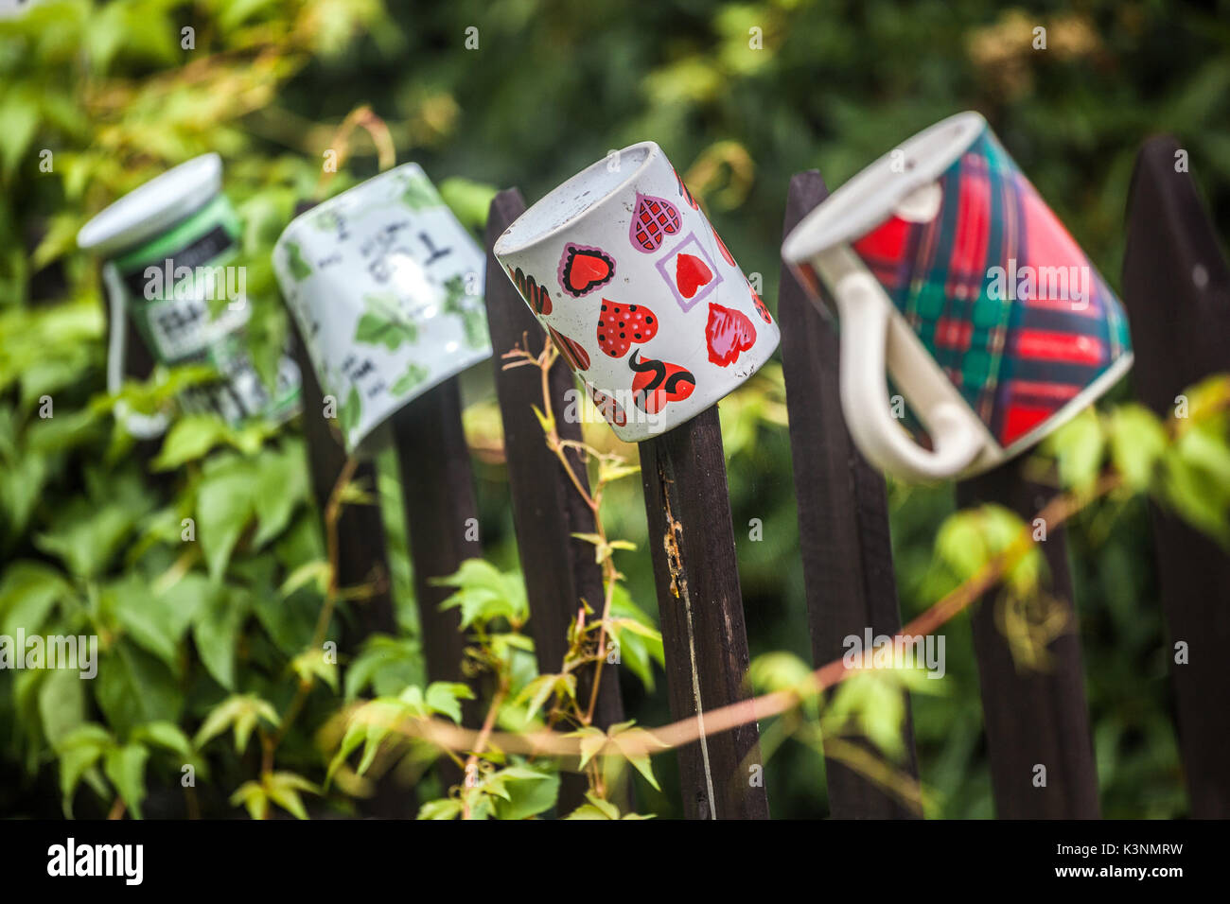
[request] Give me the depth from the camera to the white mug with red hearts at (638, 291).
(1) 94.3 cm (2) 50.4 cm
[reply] (2) 50.4 cm
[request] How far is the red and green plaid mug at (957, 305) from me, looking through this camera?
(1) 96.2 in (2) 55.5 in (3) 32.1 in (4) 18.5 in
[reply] (4) 18.5 in
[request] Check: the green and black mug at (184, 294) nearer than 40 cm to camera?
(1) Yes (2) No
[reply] (2) No
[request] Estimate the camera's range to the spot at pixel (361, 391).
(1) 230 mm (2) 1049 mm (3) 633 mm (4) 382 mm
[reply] (3) 633 mm
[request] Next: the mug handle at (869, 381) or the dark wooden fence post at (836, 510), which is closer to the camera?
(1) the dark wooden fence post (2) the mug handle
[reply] (2) the mug handle
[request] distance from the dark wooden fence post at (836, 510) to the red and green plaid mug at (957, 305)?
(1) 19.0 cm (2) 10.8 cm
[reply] (2) 10.8 cm
